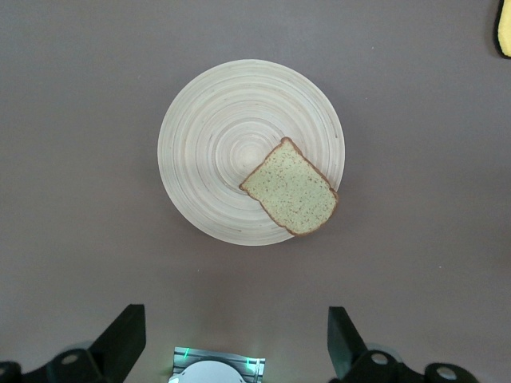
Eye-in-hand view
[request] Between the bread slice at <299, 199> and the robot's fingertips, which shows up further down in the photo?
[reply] The robot's fingertips
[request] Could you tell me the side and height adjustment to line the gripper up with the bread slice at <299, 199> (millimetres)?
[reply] 76 right, 26 up
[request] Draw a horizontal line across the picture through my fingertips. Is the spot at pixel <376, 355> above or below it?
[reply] Below
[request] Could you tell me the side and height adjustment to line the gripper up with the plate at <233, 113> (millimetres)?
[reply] 30 left, 163 up
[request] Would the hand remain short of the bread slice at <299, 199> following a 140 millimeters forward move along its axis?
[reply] Yep
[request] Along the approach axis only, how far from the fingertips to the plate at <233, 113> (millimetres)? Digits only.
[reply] 350
